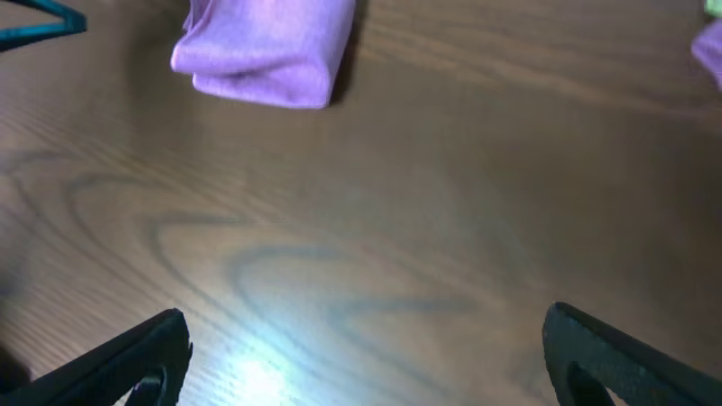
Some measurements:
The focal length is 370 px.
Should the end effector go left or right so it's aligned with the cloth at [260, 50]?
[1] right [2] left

2

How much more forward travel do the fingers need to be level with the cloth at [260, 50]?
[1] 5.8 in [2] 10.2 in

2

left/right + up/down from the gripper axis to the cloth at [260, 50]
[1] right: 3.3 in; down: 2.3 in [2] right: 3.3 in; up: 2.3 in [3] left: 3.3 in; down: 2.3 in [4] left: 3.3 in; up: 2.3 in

4

